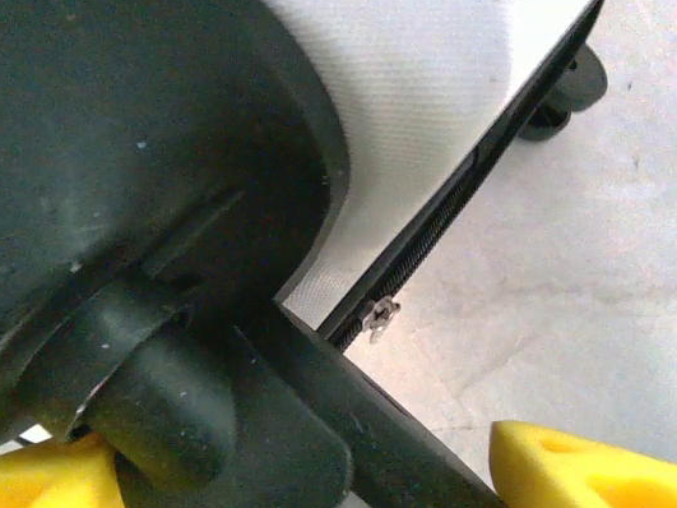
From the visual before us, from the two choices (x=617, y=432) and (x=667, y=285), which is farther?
(x=667, y=285)

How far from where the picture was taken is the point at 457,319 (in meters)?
0.28

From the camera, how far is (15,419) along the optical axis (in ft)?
0.22

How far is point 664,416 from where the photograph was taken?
0.29m

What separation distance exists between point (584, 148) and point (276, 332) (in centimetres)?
32.4

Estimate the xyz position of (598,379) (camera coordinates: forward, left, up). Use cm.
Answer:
(29.2, -14.9, -7.2)

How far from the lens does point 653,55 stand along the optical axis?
1.261 feet

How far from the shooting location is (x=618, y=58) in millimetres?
376

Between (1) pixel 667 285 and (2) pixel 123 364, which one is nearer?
(2) pixel 123 364

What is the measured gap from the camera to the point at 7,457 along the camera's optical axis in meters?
0.07

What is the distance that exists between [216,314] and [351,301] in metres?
0.08

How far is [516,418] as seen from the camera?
274 mm

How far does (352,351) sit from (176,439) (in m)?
0.20

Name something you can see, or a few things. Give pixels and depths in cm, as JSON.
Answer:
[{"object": "black caster", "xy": [582, 82], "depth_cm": 30.1}]

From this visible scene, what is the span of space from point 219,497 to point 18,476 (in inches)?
1.13

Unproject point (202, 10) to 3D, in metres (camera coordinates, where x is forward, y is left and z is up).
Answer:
(0.063, 0.017, 0.031)

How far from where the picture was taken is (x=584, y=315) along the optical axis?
303 millimetres

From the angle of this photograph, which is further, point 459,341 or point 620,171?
point 620,171
